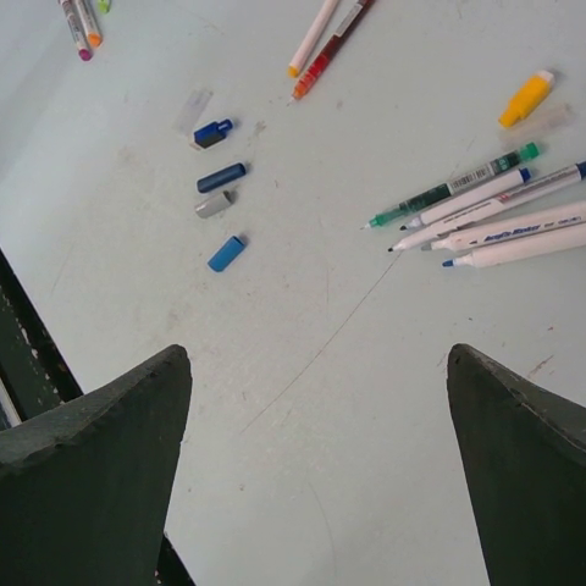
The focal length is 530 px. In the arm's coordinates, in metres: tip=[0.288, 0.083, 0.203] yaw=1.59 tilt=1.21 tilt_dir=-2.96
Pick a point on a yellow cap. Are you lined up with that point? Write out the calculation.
Yellow cap: at (536, 90)
Where the gripper would land if lowered vertically: (451, 406)
Gap right in the image ≈ 0.074 m
Gap up in the image ≈ 0.193 m
Image right, in the arm's axes = (cos(yaw), sin(yaw)) = (cos(1.59), sin(1.59)) = (-0.019, 1.000)
Image up, in the arm's axes = (-sin(yaw), cos(yaw)) = (-1.000, -0.019)
Move = gap right × image right + gap up × image up = 0.074 × (-0.019, 1.000) + 0.193 × (-1.000, -0.019) = (-0.194, 0.070) m
New position = tip + move = (0.288, 0.083) + (-0.194, 0.070) = (0.094, 0.153) m
Length of the move = √((-0.194)² + 0.070²) = 0.206 m
Lined up (within 0.02 m)? 0.206 ≥ 0.02, so no
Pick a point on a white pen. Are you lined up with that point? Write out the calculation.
White pen: at (568, 176)
Where the gripper would land if lowered vertically: (451, 406)
Gap right in the image ≈ 0.084 m
Gap up in the image ≈ 0.131 m
Image right, in the arm's axes = (cos(yaw), sin(yaw)) = (cos(1.59), sin(1.59)) = (-0.019, 1.000)
Image up, in the arm's axes = (-sin(yaw), cos(yaw)) = (-1.000, -0.019)
Move = gap right × image right + gap up × image up = 0.084 × (-0.019, 1.000) + 0.131 × (-1.000, -0.019) = (-0.133, 0.082) m
New position = tip + move = (0.288, 0.083) + (-0.133, 0.082) = (0.155, 0.165) m
Length of the move = √((-0.133)² + 0.082²) = 0.156 m
Lined up (within 0.02 m)? 0.156 ≥ 0.02, so no
